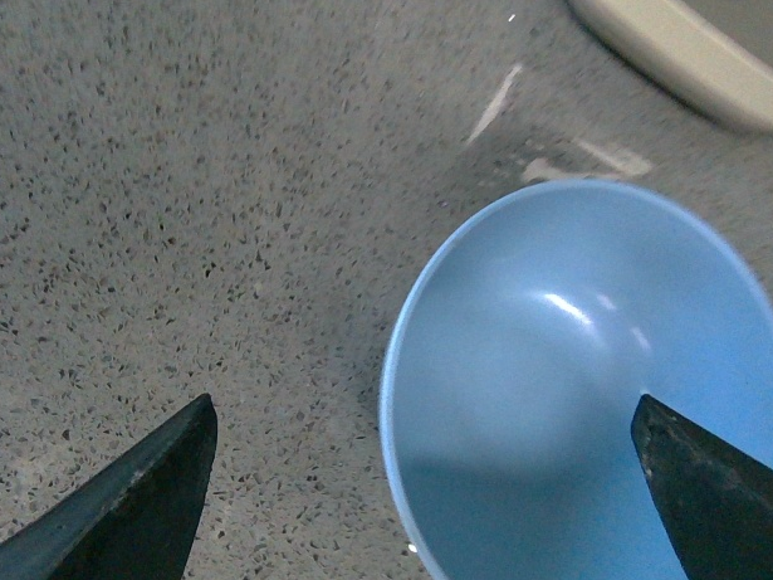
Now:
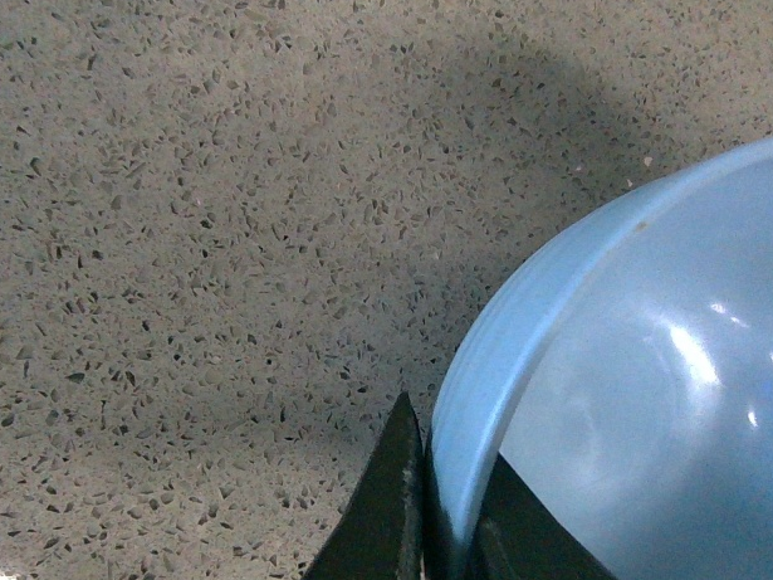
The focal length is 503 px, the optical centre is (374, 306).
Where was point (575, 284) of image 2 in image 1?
moved
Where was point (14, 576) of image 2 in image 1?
out of view
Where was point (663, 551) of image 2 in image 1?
out of view
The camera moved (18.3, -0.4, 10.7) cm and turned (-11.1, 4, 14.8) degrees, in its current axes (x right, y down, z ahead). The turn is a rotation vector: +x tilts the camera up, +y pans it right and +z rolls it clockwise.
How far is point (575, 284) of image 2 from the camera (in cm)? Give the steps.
Match in image 1: it moved, so can't triangulate
Estimated depth ≈ 6.6 cm
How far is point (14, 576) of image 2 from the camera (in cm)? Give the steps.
Match in image 1: out of view, so can't triangulate
Estimated depth ≈ 11.4 cm
